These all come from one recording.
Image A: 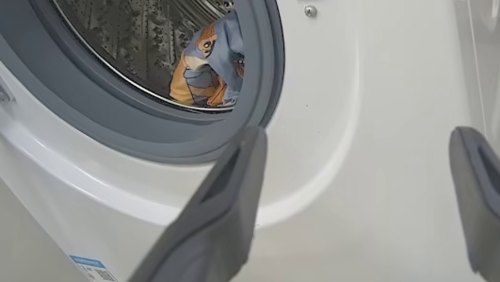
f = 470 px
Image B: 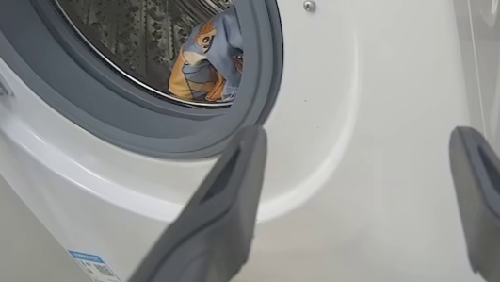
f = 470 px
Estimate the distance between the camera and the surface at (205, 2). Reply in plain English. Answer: Estimated at 684 mm.
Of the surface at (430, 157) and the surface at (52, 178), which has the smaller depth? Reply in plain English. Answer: It looks like the surface at (430, 157) is nearer.
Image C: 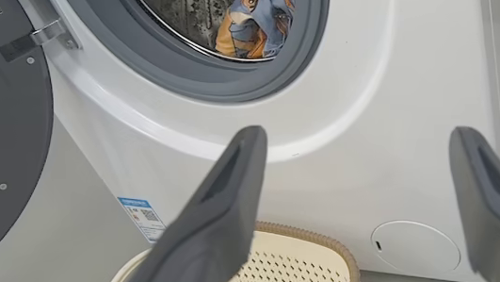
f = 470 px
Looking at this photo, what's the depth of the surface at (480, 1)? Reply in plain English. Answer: 312 mm.
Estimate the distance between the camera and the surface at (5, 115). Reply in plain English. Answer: It's roughly 555 mm from the lens.
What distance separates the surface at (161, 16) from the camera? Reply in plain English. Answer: 602 mm, roughly.
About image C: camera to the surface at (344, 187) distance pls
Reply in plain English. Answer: Close to 511 mm.
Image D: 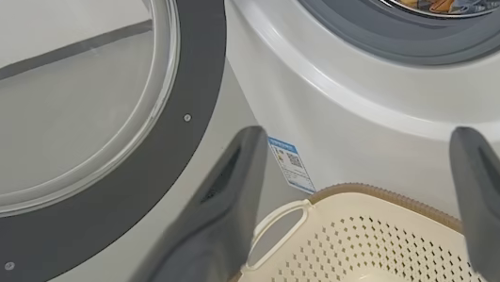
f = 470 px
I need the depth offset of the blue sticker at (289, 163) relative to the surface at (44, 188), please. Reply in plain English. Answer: Looks like 224 mm.
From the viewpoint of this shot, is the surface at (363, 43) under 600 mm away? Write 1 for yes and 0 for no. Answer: 1
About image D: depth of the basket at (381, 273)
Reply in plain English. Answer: It's 580 mm away.
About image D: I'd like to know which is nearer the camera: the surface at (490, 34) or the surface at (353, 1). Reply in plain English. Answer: Closer: the surface at (490, 34)
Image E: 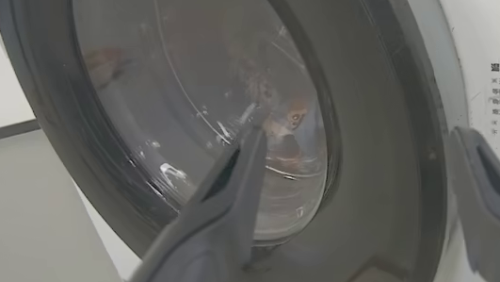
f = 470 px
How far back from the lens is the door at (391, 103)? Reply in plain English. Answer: The door at (391, 103) sits about 215 mm away.
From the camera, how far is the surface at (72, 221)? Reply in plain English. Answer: It's 1135 mm away.
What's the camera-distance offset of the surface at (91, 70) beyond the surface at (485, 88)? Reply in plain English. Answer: Just about 249 mm.
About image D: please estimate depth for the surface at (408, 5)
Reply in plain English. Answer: Depth: 466 mm.
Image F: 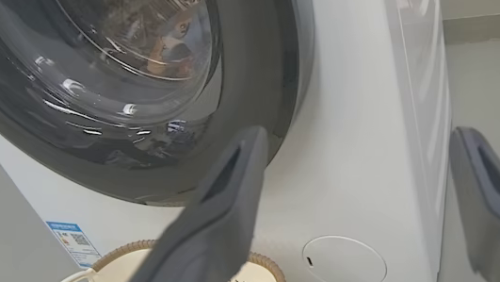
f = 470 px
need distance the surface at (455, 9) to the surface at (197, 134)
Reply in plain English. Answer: It's about 851 mm.
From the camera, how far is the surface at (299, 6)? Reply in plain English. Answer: Somewhere near 344 mm.
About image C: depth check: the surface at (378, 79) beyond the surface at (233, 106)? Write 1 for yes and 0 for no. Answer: 0
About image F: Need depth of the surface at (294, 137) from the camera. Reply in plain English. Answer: Maybe 475 mm.
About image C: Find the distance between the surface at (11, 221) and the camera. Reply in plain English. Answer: Roughly 591 mm from the viewpoint.
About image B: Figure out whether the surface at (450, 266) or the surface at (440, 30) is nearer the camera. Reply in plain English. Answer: The closer one is the surface at (440, 30).
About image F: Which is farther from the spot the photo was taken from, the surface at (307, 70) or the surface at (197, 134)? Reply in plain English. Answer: The surface at (197, 134).
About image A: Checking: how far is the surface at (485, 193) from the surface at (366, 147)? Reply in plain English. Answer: I get 262 mm.
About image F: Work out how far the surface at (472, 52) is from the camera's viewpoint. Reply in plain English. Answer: Depth: 1026 mm.
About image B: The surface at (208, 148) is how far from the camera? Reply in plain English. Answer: Around 451 mm.
